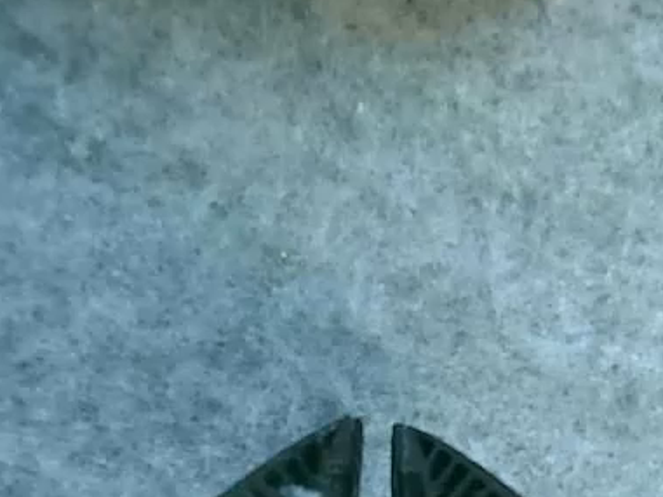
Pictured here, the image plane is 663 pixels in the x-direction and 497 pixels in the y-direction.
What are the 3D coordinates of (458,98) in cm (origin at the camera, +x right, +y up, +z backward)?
(2.3, 2.7, -14.0)

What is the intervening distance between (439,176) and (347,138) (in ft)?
0.057

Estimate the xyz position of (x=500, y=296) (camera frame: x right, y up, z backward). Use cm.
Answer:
(2.9, -0.8, -13.5)

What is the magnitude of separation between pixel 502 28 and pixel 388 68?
0.022 metres

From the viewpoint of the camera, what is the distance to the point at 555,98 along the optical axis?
140mm

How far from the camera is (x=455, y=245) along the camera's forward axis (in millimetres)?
136

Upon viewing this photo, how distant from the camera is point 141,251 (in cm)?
13.7

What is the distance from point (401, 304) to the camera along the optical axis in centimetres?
13.4

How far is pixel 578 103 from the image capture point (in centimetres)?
14.0

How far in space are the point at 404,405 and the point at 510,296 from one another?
2.7 cm

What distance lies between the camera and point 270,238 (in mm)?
137

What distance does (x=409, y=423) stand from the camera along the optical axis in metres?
0.131

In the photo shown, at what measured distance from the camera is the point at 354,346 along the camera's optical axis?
0.438 feet

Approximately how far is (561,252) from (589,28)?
0.042 m

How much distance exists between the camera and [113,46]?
14.3 cm

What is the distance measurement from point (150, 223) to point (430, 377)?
0.177ft

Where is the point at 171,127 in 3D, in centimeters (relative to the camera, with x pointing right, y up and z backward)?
(-2.7, 2.0, -14.0)

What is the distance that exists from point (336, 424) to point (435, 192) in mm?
45
